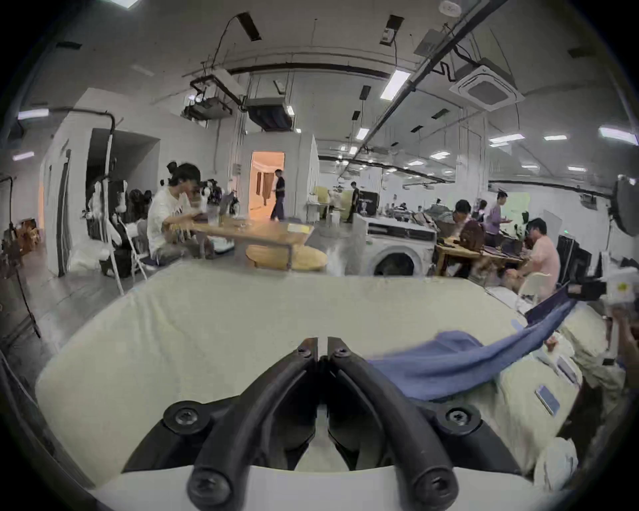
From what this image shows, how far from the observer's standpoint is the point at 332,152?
292.73 inches

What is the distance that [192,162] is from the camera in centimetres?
400.0

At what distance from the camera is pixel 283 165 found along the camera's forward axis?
5557 millimetres

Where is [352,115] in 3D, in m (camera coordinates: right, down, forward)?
(1.417, -6.102, 6.664)

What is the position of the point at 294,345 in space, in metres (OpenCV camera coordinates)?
(-0.072, 0.250, 0.490)

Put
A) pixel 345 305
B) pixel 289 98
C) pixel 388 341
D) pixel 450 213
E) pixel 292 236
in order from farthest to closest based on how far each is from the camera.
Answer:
pixel 289 98
pixel 450 213
pixel 292 236
pixel 345 305
pixel 388 341

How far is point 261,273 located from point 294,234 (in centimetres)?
33.7

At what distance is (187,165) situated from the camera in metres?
1.142

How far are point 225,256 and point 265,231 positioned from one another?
5.624 ft

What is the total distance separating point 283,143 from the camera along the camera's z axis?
5286mm

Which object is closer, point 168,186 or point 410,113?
point 168,186

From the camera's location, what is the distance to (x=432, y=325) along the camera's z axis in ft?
2.013

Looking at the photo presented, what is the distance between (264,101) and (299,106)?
11.366 ft

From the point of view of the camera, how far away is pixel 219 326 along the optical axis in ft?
1.657

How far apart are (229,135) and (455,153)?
7.719 m

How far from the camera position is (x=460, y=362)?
36.7 centimetres

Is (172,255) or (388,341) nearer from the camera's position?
(388,341)

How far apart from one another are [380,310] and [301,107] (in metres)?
8.626

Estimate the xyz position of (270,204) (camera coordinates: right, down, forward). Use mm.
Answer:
(-1672, -1732, 6091)

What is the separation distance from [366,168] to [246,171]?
16.128 ft

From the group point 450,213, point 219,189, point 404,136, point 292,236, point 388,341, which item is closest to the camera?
point 388,341

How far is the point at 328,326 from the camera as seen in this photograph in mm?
594

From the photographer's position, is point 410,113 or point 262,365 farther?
point 410,113
